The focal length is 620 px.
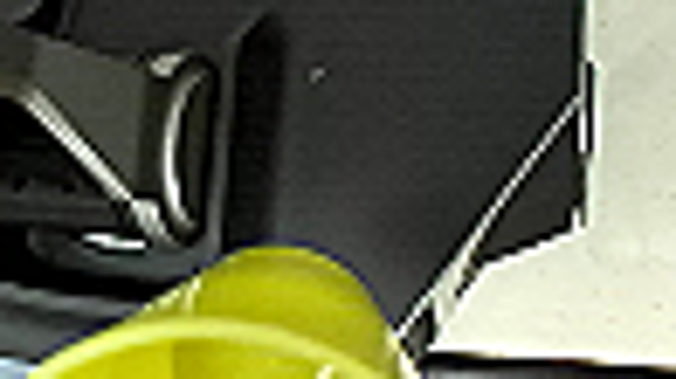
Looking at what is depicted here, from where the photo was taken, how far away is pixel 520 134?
402 mm

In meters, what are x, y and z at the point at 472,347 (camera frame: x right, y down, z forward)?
(0.144, 0.170, 0.690)

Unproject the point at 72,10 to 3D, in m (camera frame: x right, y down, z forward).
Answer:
(-0.231, -0.156, 0.525)

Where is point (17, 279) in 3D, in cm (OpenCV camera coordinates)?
(-23.4, 6.5, 45.2)

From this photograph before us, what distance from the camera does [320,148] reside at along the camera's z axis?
42.2cm

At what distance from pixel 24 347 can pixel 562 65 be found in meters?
0.421

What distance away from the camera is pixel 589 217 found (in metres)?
0.679

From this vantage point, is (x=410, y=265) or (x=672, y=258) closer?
(x=410, y=265)

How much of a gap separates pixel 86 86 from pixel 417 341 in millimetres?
280

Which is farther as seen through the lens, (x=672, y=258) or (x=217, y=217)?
(x=672, y=258)

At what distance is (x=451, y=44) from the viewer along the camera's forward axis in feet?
1.374

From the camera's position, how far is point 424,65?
1.377 ft

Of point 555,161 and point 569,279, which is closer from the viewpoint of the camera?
point 555,161

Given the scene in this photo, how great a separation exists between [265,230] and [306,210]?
0.031 meters

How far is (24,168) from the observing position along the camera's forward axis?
0.973 ft

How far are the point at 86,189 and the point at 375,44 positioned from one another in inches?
8.38

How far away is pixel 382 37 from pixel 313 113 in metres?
0.071

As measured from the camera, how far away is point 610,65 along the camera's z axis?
68.1 centimetres

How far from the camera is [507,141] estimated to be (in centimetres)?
40.2

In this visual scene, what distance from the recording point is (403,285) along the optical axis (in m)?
0.399

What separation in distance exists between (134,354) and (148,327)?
0.043 meters
